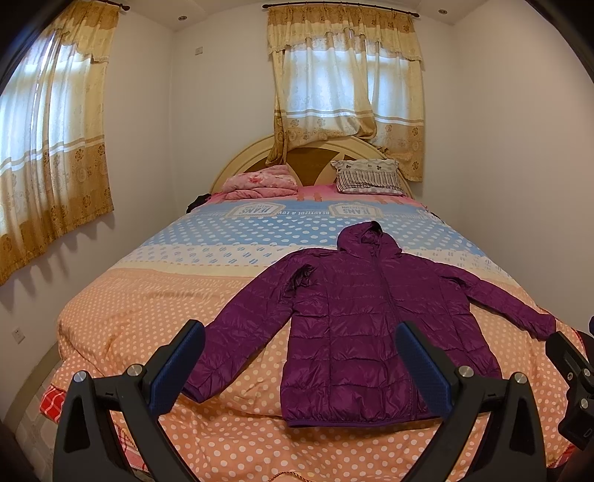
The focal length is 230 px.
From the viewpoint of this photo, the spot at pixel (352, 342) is 0.39 metres away.
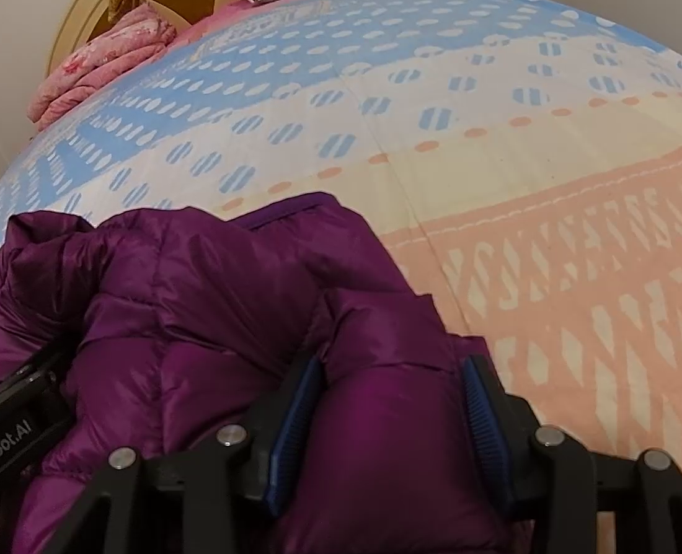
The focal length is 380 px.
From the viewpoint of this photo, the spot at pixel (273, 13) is 0.76 metres away.
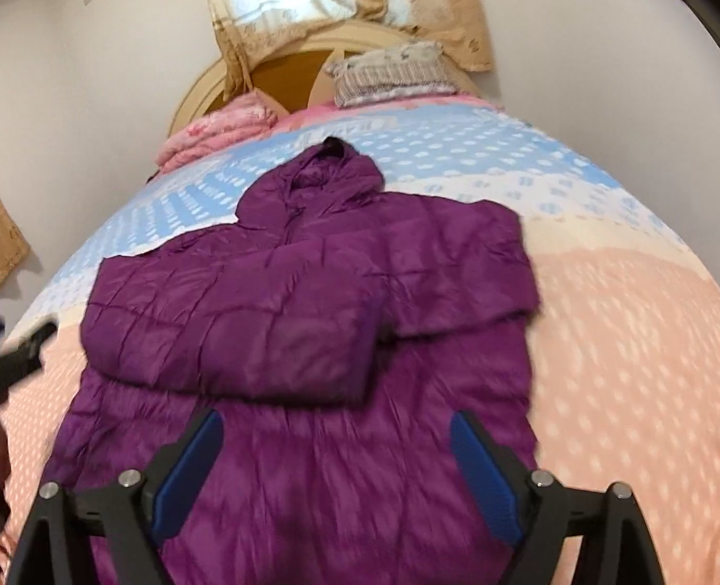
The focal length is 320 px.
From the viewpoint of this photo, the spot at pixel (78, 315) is 0.39 metres away.
